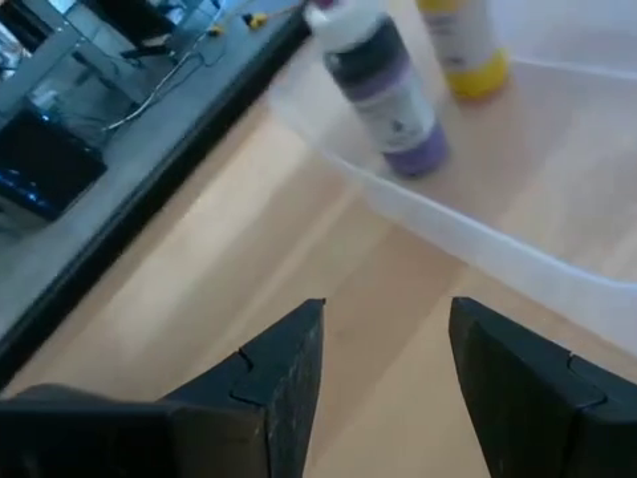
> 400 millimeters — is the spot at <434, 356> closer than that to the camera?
Yes
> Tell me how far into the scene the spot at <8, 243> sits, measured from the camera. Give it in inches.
91.9 inches
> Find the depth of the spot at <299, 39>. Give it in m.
0.373 meters
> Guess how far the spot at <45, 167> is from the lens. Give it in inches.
76.4 inches
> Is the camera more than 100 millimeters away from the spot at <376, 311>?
Yes
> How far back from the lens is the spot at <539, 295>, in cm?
17.6 centimeters
